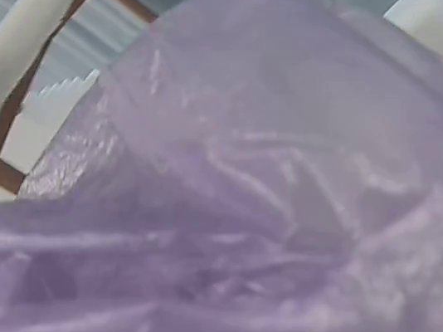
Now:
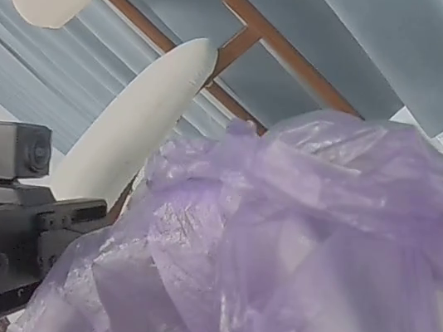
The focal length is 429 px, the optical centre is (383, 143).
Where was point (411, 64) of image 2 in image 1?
out of view
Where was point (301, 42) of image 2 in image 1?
out of view
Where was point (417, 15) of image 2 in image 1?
out of view
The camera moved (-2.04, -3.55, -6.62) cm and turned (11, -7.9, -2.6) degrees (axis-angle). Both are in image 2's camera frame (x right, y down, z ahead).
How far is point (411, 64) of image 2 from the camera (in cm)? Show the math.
Same point in image 1: out of view, so can't triangulate
Depth: about 70.5 cm
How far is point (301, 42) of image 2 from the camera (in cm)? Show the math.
Same point in image 1: out of view, so can't triangulate
Depth: about 76.2 cm
